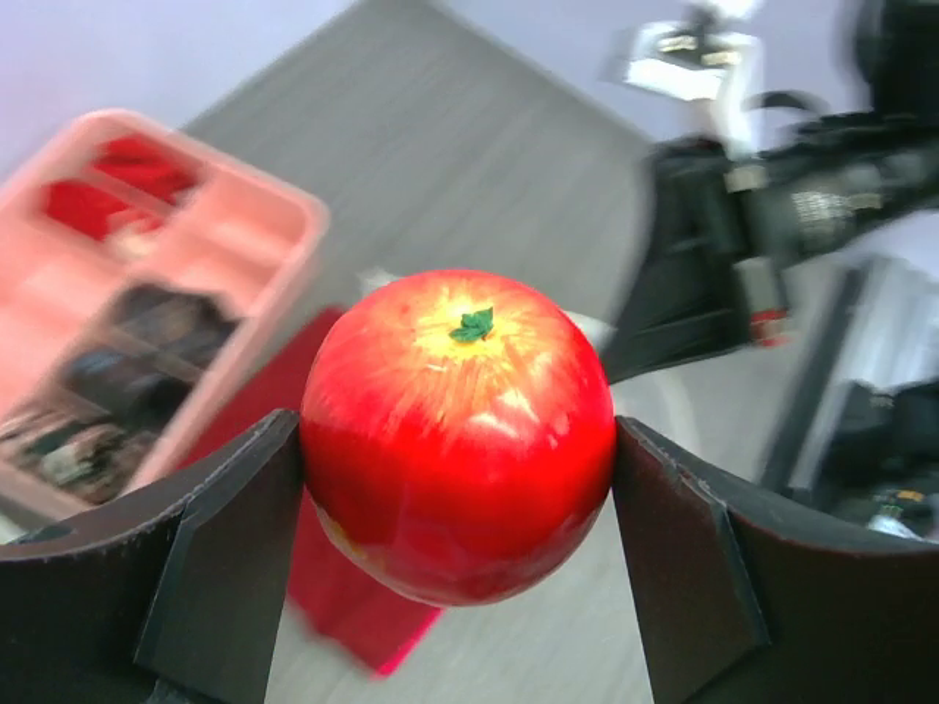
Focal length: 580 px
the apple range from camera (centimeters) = 10.9
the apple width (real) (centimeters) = 6.8
